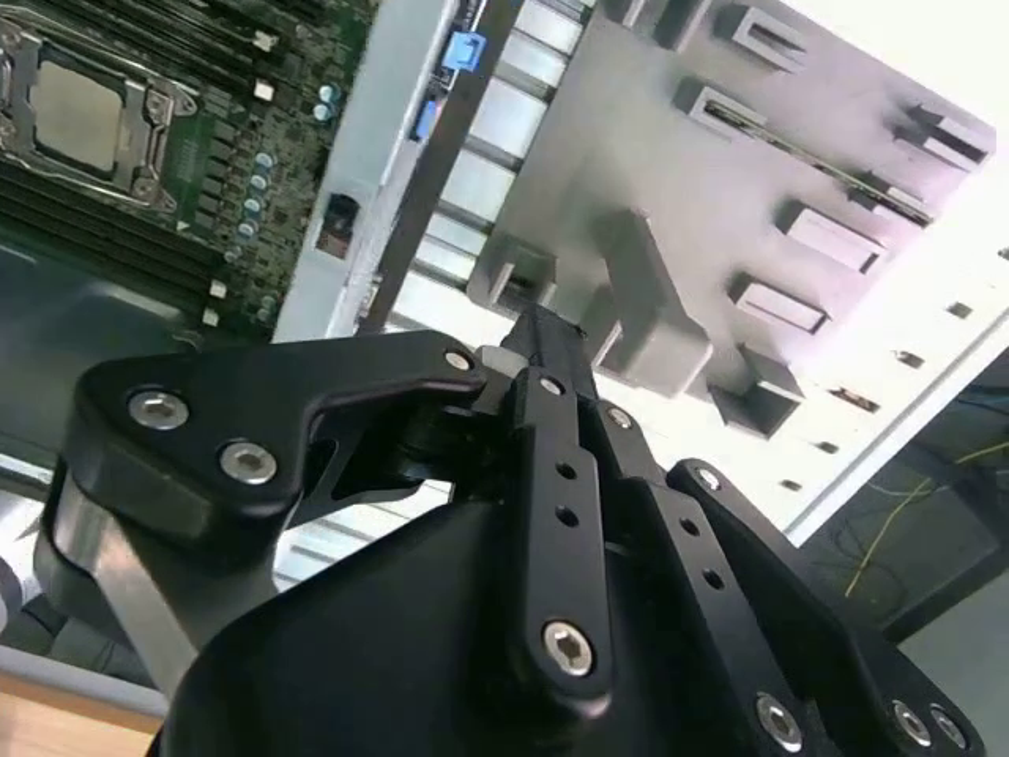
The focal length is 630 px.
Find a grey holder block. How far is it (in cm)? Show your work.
Position in the image: (759, 410)
Opposite edges: (732, 425), (779, 363)
Size in pixels = √((779 − 732)² + (425 − 363)²) = 78 px
Actual size ≈ 4.7 cm
Distance from the camera = focal length × actual size / size in pixels = 630 × 4.7 / 78 = 38.0 cm
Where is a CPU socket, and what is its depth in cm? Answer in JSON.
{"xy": [89, 114], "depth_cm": 31.2}
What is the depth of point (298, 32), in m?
0.293
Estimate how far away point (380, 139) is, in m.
0.175
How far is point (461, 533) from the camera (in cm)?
8.5
